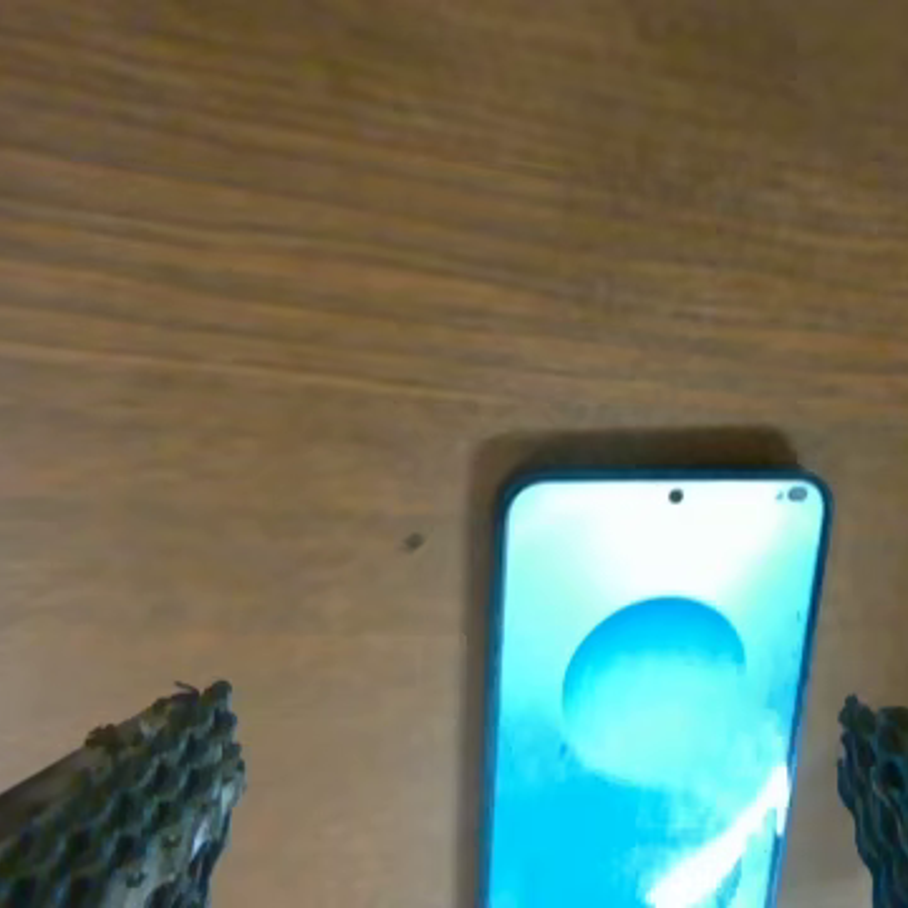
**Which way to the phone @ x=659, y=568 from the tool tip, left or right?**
right

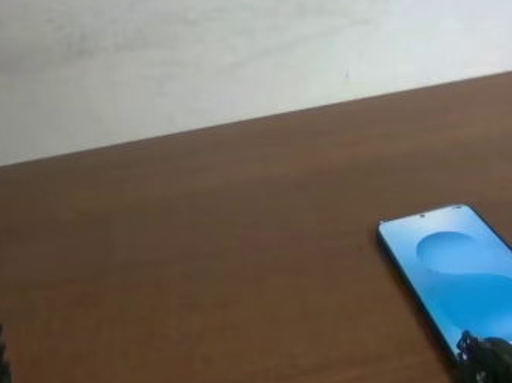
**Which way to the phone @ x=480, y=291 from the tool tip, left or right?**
right

